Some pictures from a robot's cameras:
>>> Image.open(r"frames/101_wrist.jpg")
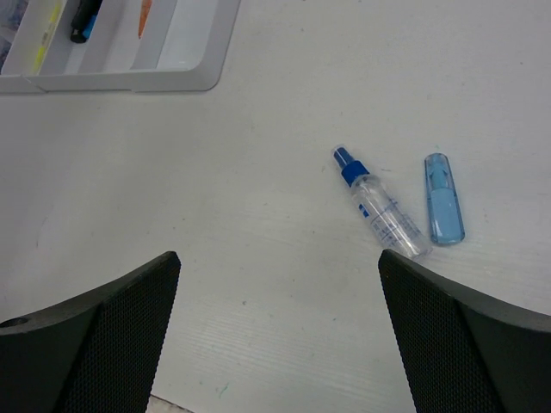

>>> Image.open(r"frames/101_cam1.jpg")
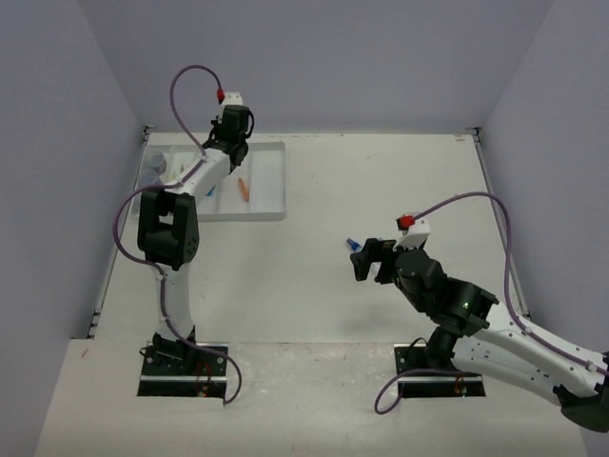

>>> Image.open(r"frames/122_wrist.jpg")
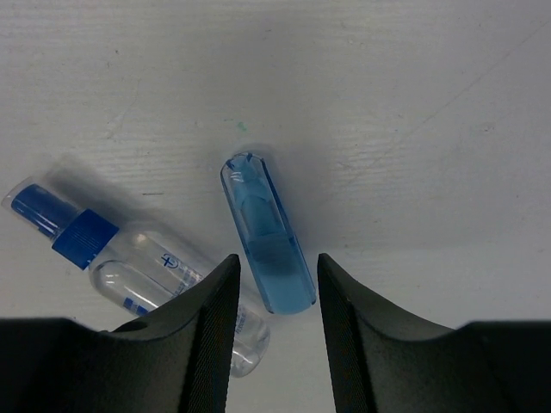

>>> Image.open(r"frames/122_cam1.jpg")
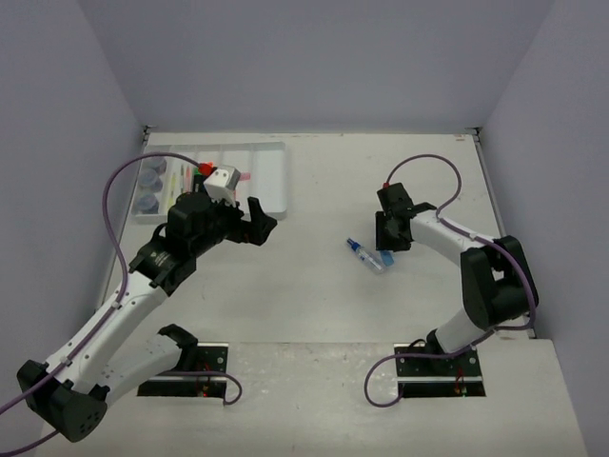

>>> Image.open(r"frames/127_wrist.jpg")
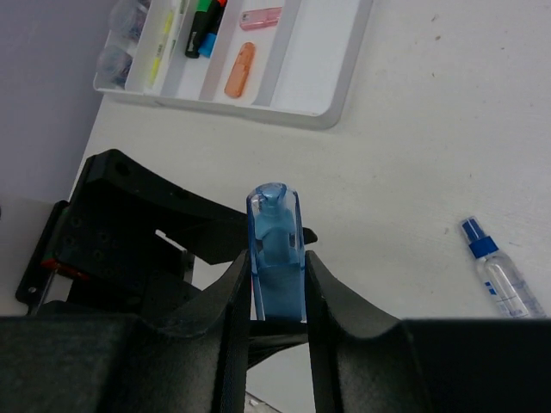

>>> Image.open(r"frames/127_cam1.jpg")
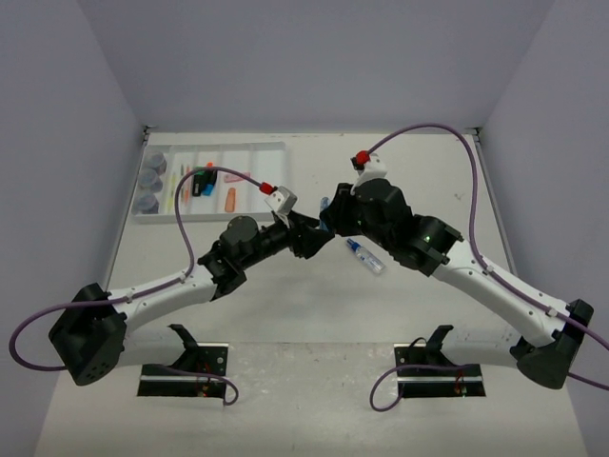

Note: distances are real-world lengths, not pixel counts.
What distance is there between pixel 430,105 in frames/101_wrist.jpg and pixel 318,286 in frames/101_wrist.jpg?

Roughly 212 mm in a straight line.

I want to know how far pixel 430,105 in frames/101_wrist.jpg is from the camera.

I'd say 336 mm.

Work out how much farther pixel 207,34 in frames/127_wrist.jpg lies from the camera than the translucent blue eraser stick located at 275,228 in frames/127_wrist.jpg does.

The gap is 397 mm.

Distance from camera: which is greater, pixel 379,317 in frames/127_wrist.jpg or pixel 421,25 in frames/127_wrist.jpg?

Pixel 421,25 in frames/127_wrist.jpg is more distant.

